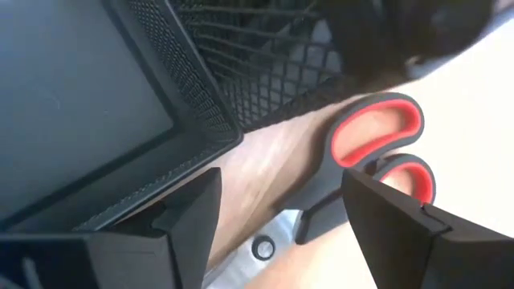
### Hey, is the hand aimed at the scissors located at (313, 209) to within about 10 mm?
no

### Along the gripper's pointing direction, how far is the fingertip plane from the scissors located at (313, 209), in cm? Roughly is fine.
1 cm.

